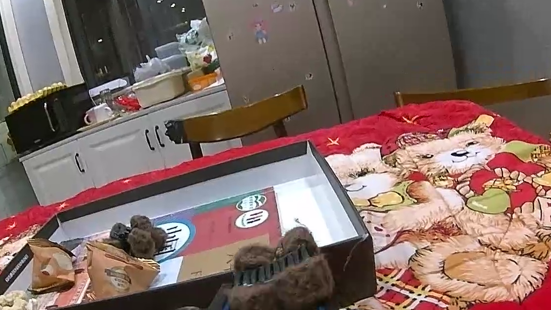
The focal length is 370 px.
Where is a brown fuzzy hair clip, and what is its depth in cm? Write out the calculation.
Location: (275, 309)
Edge pixels: (233, 287), (334, 284)
Size in the image = √((334 − 233)² + (287 − 284)²) = 101 px
Real size ≈ 3.5 cm
Depth = focal length × real size / size in the image = 370 × 3.5 / 101 = 12.8 cm
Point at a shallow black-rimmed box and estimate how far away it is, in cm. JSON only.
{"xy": [311, 198], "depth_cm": 32.7}
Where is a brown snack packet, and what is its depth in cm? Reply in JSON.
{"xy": [114, 271], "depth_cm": 23.4}
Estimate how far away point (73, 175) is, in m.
1.826
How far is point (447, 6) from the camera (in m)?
1.218
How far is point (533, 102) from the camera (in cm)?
59.0
